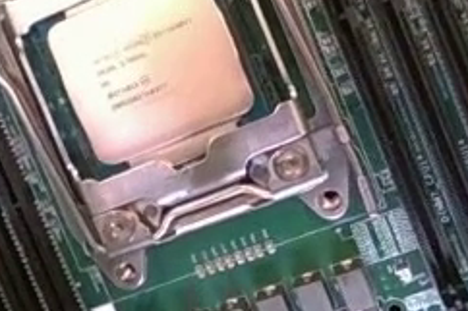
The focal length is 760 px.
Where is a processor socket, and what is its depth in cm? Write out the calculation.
Position in the image: (146, 41)
Edge pixels: (20, 121), (299, 2)
Apparent span = sqrt((299 - 20)**2 + (121 - 2)**2) = 303 px
True span ~ 7.6 cm
Depth = focal length * true span / apparent span = 760 * 7.6 / 303 = 19.1 cm
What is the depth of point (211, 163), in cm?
18.6
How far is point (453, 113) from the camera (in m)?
0.176
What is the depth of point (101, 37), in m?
0.186
